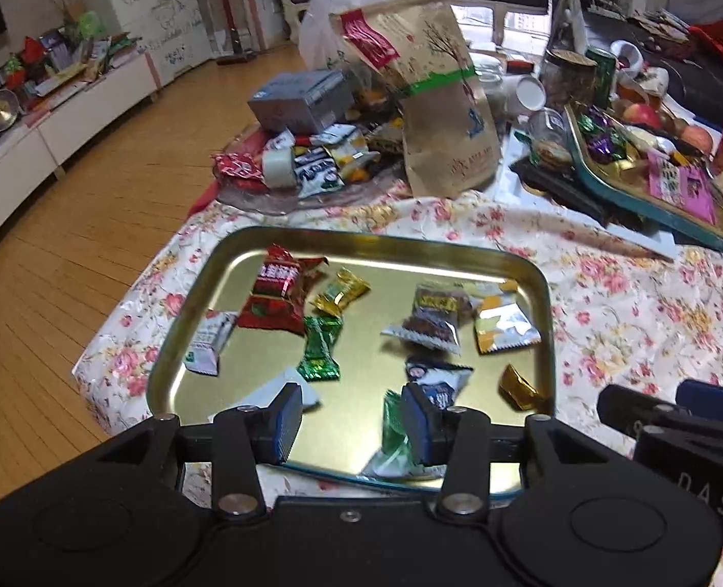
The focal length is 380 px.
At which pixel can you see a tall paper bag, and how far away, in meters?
(430,98), 0.350 meters

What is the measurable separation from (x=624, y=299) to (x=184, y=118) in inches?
66.13

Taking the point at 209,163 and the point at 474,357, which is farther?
the point at 209,163

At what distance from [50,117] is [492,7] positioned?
227.0cm

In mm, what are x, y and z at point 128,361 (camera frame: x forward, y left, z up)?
(302, 215, -62)

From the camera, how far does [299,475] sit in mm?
239

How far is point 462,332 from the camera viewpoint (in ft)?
0.994

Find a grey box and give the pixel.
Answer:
(305, 101)

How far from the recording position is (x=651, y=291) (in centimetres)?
30.0

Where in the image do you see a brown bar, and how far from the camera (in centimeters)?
(433, 317), 27.7 centimeters

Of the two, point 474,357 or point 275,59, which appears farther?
point 275,59

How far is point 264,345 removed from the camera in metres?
0.313

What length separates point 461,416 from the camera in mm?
96

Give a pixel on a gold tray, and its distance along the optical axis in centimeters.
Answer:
(545, 297), 29.0 centimeters

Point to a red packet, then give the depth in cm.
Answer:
[280, 295], 30.4 cm

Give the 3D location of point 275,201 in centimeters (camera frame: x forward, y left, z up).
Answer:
(39.0, 9.0, 9.9)

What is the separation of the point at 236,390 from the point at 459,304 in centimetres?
18.9

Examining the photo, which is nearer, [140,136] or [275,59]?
[140,136]

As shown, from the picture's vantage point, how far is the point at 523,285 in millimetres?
321

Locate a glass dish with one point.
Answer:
(292, 200)

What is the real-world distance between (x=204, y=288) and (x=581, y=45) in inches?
25.72

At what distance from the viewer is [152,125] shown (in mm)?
1429

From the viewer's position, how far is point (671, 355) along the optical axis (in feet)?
0.860
